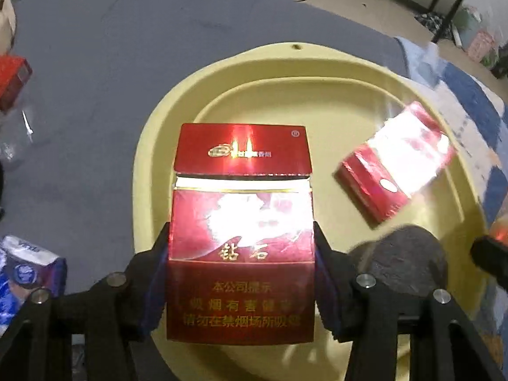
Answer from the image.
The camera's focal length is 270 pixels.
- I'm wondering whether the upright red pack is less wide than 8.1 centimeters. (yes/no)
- yes
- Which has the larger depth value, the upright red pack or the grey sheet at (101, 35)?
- the grey sheet
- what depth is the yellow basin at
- 15.5 centimeters
